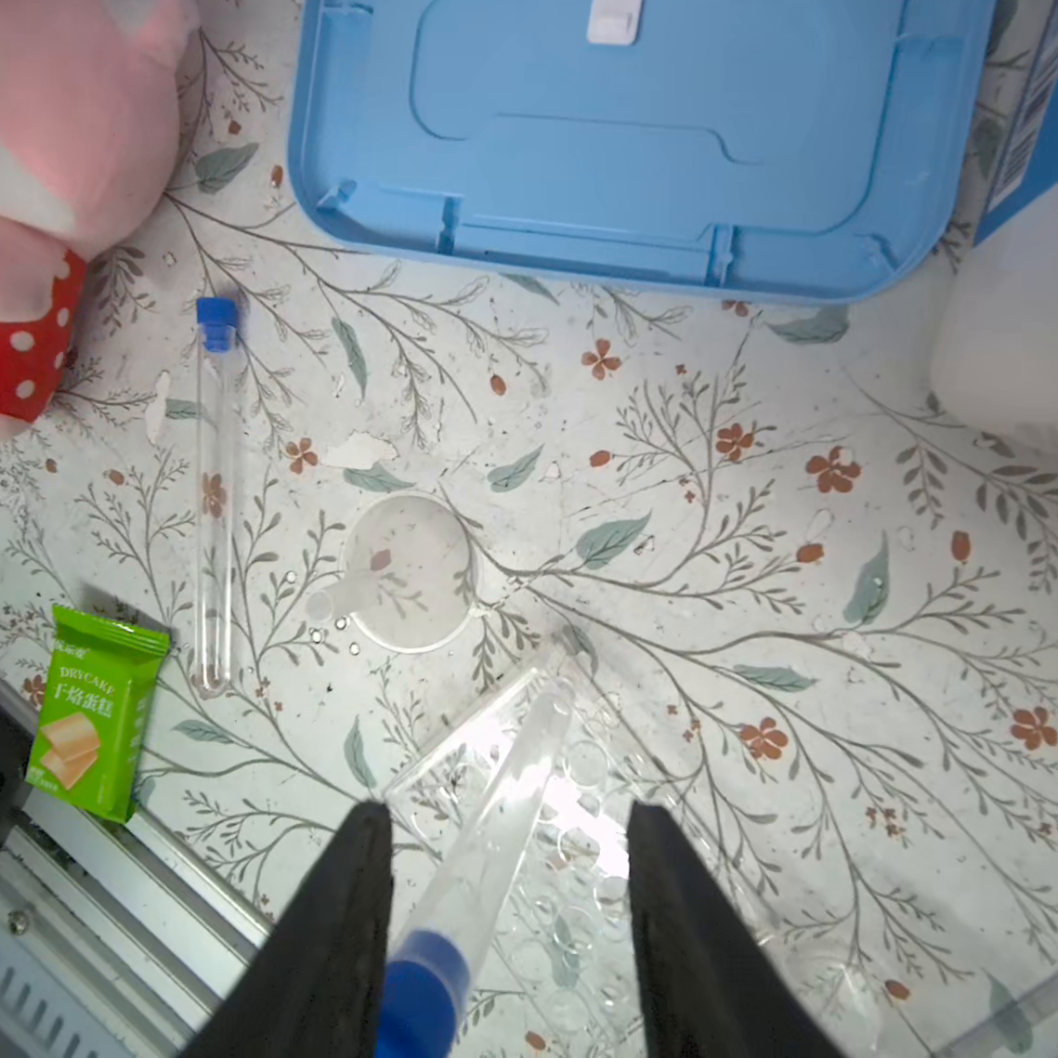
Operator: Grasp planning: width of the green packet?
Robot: roughly 4.6 cm
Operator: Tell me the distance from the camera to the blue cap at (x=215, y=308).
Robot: Approximately 26.2 cm.
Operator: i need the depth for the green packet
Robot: Around 27.0 cm.
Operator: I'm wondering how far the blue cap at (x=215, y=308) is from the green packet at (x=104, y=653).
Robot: roughly 14.8 cm
